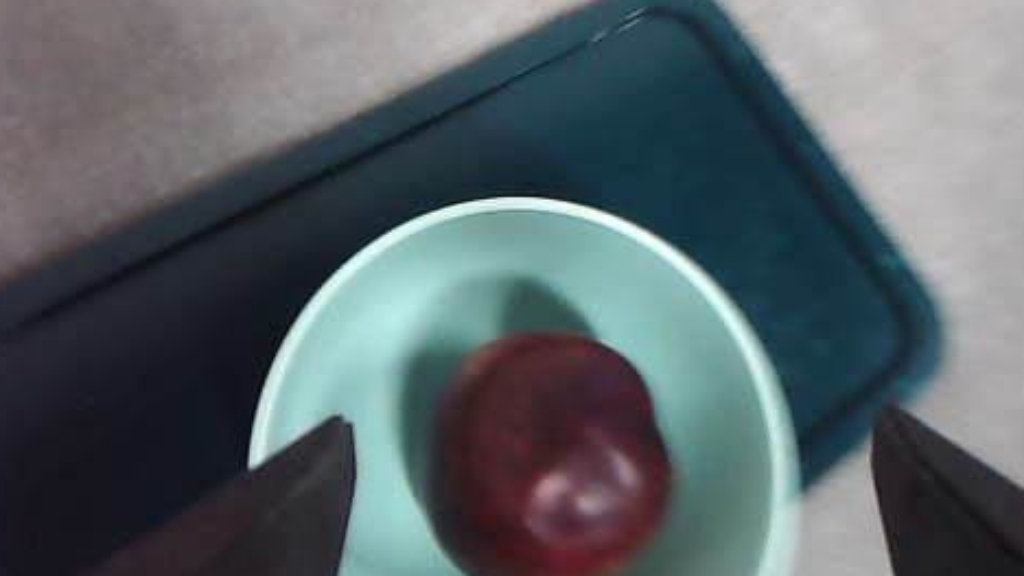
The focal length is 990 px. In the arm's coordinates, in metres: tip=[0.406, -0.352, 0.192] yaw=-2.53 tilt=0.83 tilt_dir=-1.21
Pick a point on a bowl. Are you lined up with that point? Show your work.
Bowl: at (589, 274)
Where the gripper would land if it went straight down: (499, 539)
Offset right in the picture ≈ 0.025 m
Offset up in the picture ≈ 0.073 m
Picture right, in the arm's axes = (cos(yaw), sin(yaw)) = (cos(-2.53), sin(-2.53)) = (-0.819, -0.574)
Picture up, in the arm's axes = (-sin(yaw), cos(yaw)) = (0.574, -0.819)
Move = offset right × picture right + offset up × picture up = 0.025 × (-0.819, -0.574) + 0.073 × (0.574, -0.819) = (0.021, -0.074) m
New position = tip + move = (0.406, -0.352) + (0.021, -0.074) = (0.427, -0.426) m
Length of the move = √(0.021² + (-0.074)²) = 0.077 m
Lined up (within 0.02 m)? 0.077 ≥ 0.02, so no
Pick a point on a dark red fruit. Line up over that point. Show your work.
Dark red fruit: at (550, 461)
Where the gripper would land if it went straight down: (499, 539)
Offset right in the picture ≈ 0.009 m
Offset up in the picture ≈ 0.016 m
Picture right, in the arm's axes = (cos(yaw), sin(yaw)) = (cos(-2.53), sin(-2.53)) = (-0.819, -0.574)
Picture up, in the arm's axes = (-sin(yaw), cos(yaw)) = (0.574, -0.819)
Move = offset right × picture right + offset up × picture up = 0.009 × (-0.819, -0.574) + 0.016 × (0.574, -0.819) = (0.002, -0.018) m
New position = tip + move = (0.406, -0.352) + (0.002, -0.018) = (0.408, -0.370) m
Length of the move = √(0.002² + (-0.018)²) = 0.018 m
Already lined up (within 0.02 m)? 0.018 < 0.02, so yes
